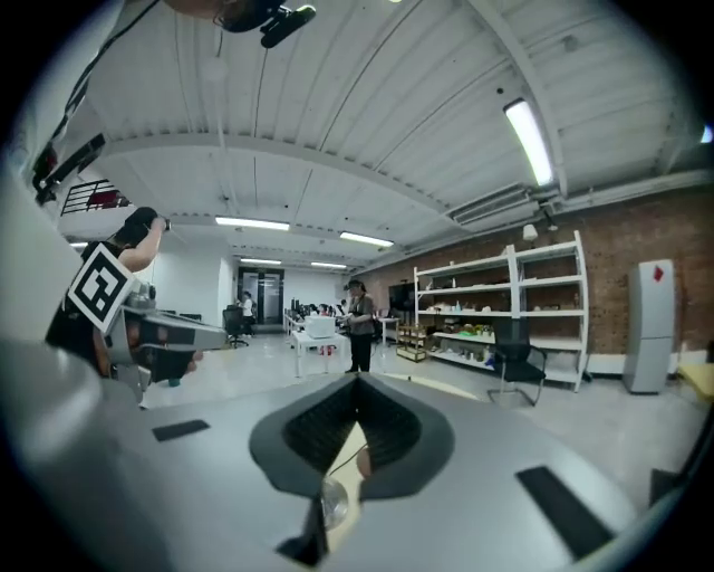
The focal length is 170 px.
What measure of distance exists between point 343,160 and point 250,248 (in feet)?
13.219

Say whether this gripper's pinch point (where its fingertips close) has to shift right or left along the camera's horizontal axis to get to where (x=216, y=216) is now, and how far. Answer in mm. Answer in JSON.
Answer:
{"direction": "left", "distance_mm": 2132}

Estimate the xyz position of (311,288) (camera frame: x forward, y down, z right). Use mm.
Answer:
(5477, 42, -1572)

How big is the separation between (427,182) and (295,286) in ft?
15.313

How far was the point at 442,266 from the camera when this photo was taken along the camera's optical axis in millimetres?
3596

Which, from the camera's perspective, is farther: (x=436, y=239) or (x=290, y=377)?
(x=436, y=239)

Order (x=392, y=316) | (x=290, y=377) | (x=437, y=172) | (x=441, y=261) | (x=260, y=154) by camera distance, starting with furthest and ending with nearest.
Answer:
(x=392, y=316), (x=441, y=261), (x=290, y=377), (x=437, y=172), (x=260, y=154)

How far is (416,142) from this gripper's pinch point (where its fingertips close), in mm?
2141

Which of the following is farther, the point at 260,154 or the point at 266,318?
the point at 266,318

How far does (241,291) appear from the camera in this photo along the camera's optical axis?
4.852m

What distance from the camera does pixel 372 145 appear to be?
58.98 inches

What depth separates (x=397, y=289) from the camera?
14.515 ft

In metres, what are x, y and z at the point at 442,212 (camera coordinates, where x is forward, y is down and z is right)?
(2.536, -1.261, 1.405)

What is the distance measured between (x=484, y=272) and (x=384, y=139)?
2732 mm

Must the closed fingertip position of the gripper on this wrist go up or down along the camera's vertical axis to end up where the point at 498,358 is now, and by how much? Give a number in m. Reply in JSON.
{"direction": "down", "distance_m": 0.744}

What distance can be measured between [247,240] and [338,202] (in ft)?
9.418

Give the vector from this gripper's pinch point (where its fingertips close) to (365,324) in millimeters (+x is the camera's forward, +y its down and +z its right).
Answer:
(2160, 453, 94)

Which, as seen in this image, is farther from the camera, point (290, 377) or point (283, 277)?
point (283, 277)

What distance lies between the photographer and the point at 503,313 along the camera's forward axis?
2.004m

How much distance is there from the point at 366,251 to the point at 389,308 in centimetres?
187.5

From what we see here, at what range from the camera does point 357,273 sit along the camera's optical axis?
5.868m

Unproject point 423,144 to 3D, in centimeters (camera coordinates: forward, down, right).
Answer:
(141.8, -153.0, 68.9)

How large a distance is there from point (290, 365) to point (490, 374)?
134.95 inches

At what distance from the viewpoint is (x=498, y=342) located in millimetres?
1578

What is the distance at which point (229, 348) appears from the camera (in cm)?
348.2

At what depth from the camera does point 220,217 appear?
1.988m

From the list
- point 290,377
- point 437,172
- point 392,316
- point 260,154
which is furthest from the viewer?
point 392,316
